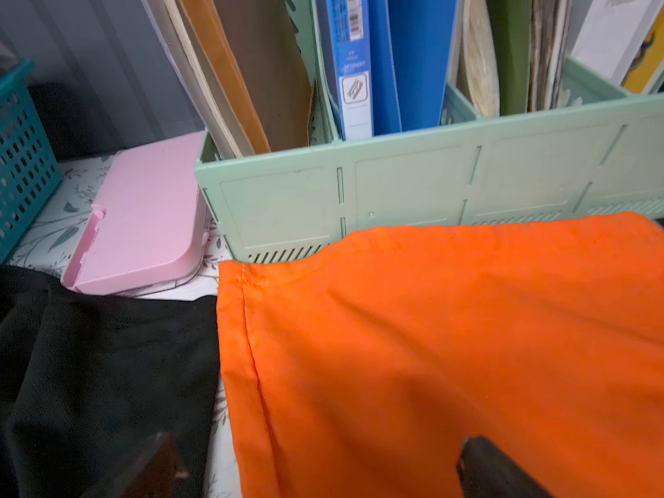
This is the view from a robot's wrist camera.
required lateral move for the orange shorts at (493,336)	right
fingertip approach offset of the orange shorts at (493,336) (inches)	3.4
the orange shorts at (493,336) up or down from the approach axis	down
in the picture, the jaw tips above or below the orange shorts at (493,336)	below
